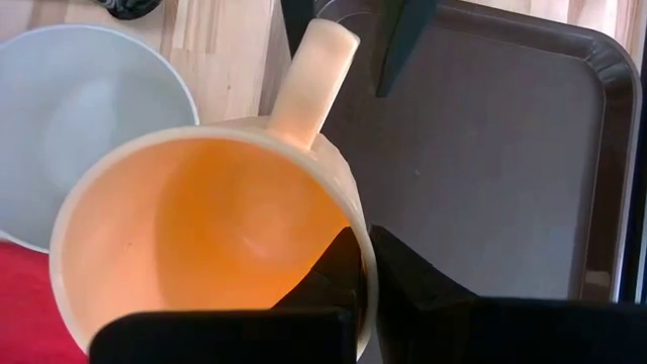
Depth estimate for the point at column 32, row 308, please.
28.1 centimeters

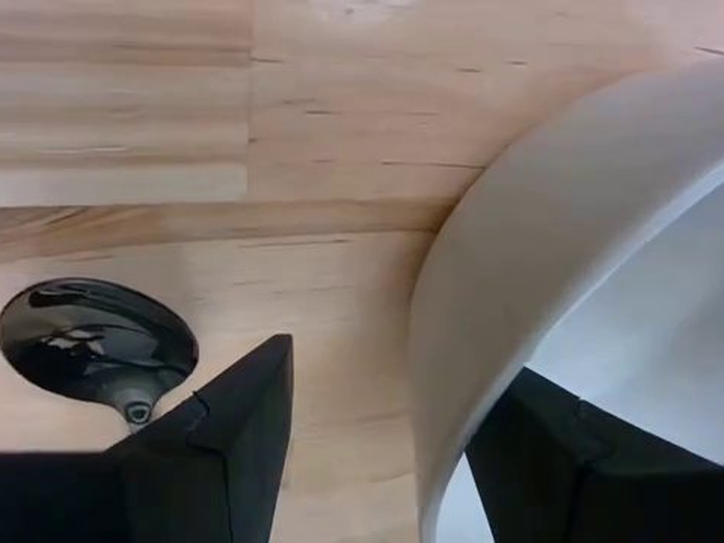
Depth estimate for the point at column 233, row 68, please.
10.3 centimeters

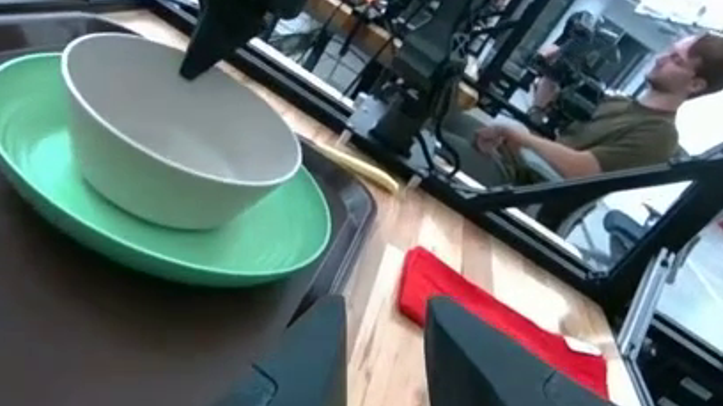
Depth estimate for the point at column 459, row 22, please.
69.1 centimeters

